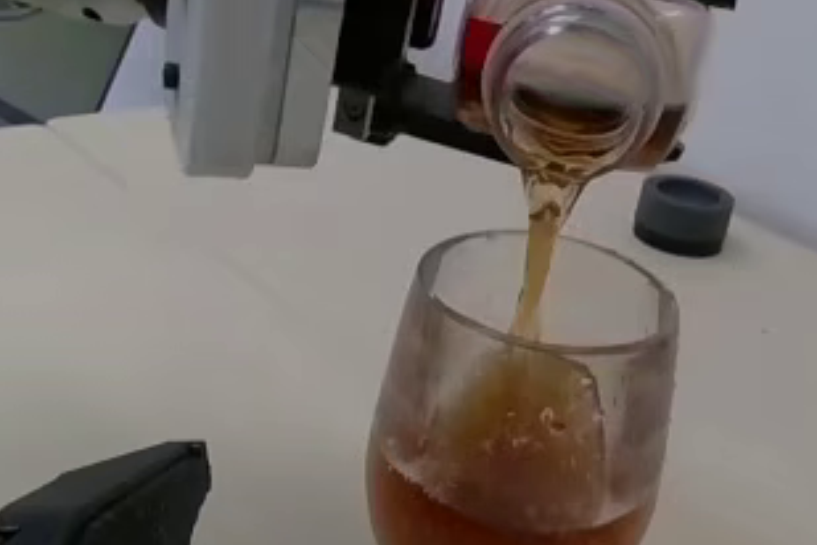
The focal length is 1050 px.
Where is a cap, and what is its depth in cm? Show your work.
Position in the image: (680, 210)
Endpoints: (638, 204), (727, 226)
Span in the image = sqrt((727 - 638)^2 + (226 - 204)^2) = 92 px
True span ≈ 5.8 cm
Depth = focal length * true span / span in the image = 1050 * 5.8 / 92 = 66.2 cm
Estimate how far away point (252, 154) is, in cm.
20.0
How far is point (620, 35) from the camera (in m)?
0.221
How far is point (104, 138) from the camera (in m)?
0.700
